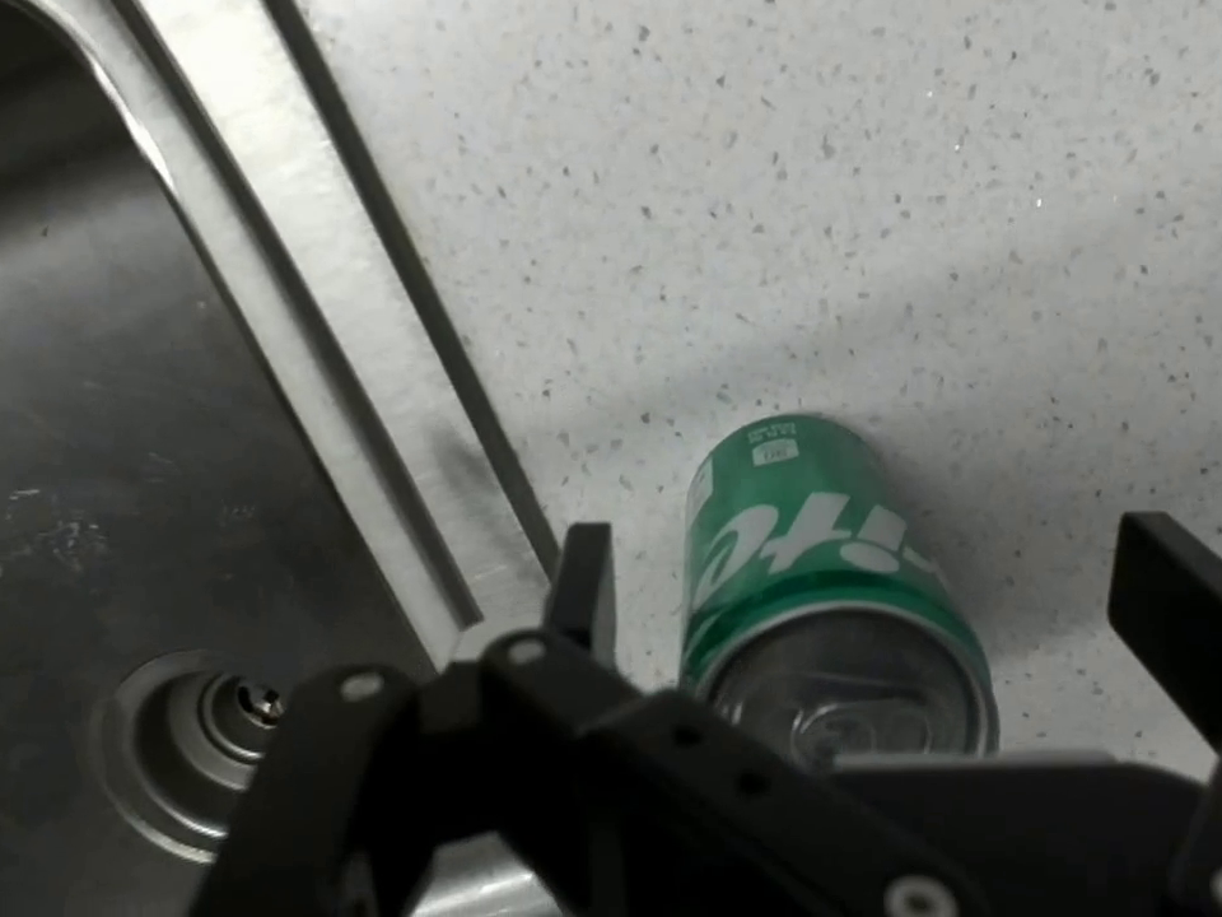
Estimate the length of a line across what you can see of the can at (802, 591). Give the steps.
Physical size: about 4.8 cm
Opposite edges: (685, 603), (943, 578)
Size in pixels = sqrt((943 - 685)^2 + (603 - 578)^2) = 259 px
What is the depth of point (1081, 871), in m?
0.08
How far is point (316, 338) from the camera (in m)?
0.25
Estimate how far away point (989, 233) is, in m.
0.24
